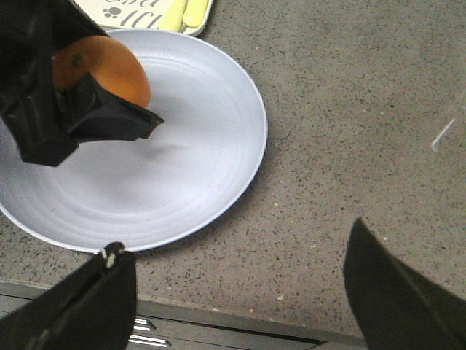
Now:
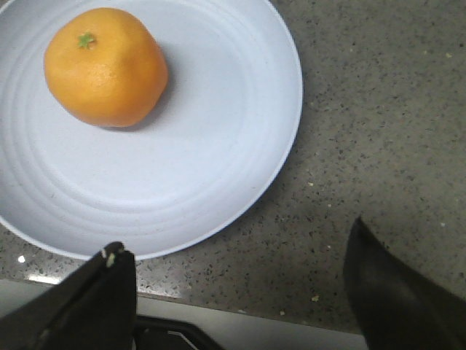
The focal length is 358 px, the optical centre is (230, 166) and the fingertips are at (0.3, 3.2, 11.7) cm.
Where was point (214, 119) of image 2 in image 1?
[196, 152]
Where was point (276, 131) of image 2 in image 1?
[247, 160]
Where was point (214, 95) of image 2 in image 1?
[197, 134]
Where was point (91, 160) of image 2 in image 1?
[89, 180]
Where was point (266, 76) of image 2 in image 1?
[239, 121]
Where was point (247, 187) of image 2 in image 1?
[223, 201]
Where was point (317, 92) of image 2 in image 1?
[281, 137]
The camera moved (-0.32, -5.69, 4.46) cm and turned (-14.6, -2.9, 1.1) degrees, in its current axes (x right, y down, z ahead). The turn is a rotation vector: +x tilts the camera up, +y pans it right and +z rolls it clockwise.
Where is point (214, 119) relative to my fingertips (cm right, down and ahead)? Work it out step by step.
Match in image 1: (196, 152)
Lens distortion: small
Without the rotation = (196, 152) rotated by (14.6, 2.9, -1.1) degrees = (212, 58)
Shift in y = 58 - 119 = -61 px
Pixels from centre = 58 - 166 = -108 px
Depth = (focal length * move down - pixels from centre * move ahead) / shift = (358 * (-5.69) - (-108) * 4.46) / (-61) = (-2037.02 - (-481.68)) / (-61) = -1555.34 / (-61) = 25.5 cm
Right of the camera = (x - centre x) * depth / focal length = (214 - 230) * 25.5 / 358 = -1.1 cm
Down from the camera = (y - centre y) * depth / focal length = (119 - 166) * 25.5 / 358 = -3.3 cm
From the fingertips = (right, down, depth) - fingertips = (-1.1, -3.3, 25.5) - (0.3, 3.2, 11.7) = (-1.4, -6.5, 13.8) cm
Is that point where the fingertips would close? no
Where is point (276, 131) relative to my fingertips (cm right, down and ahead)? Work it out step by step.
Match in image 1: (247, 160)
Lens distortion: small
Without the rotation = (247, 160) rotated by (14.6, 2.9, -1.1) degrees = (265, 66)
Shift in y = 66 - 131 = -65 px
Pixels from centre = 66 - 166 = -100 px
Depth = (focal length * move down - pixels from centre * move ahead) / shift = (358 * (-5.69) - (-100) * 4.46) / (-65) = (-2037.02 - (-446)) / (-65) = -1591.02 / (-65) = 24.5 cm
Right of the camera = (x - centre x) * depth / focal length = (276 - 230) * 24.5 / 358 = 3.1 cm
Down from the camera = (y - centre y) * depth / focal length = (131 - 166) * 24.5 / 358 = -2.4 cm
From the fingertips = (right, down, depth) - fingertips = (3.1, -2.4, 24.5) - (0.3, 3.2, 11.7) = (2.8, -5.6, 12.8) cm
Is that point where the fingertips would close? no
